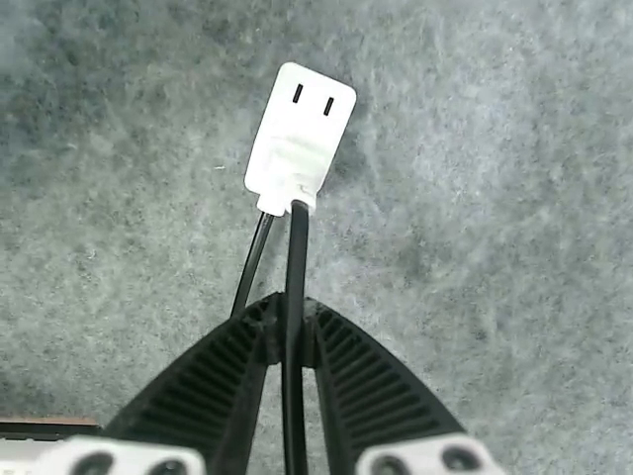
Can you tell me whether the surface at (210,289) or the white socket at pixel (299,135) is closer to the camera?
The white socket at pixel (299,135).
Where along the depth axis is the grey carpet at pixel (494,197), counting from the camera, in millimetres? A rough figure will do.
200 mm.
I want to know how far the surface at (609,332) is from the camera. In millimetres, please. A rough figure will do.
231 mm.
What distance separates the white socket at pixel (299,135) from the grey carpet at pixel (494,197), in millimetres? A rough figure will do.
92 mm.
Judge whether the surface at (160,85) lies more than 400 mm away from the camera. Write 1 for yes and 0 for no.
0
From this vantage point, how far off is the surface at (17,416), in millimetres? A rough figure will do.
229 mm.
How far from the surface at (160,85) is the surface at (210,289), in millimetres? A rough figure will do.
91 mm.
